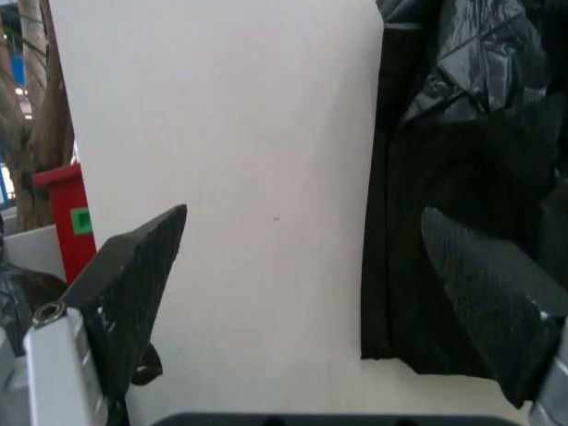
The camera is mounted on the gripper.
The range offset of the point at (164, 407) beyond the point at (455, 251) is 0.382m.
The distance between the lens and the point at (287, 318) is 0.458m.
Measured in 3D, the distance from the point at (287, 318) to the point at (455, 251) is 0.381m.
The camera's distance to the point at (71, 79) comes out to 0.405m.
